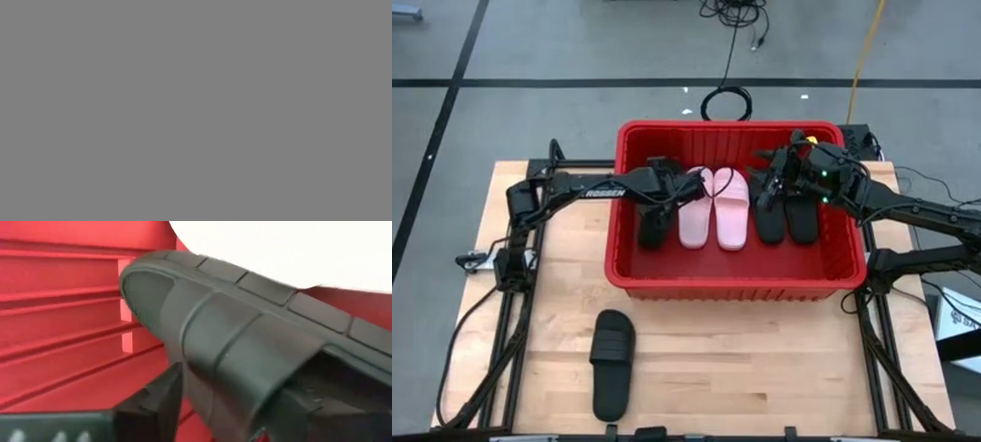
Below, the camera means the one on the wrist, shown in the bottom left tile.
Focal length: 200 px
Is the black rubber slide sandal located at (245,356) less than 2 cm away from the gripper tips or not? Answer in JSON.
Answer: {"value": false}
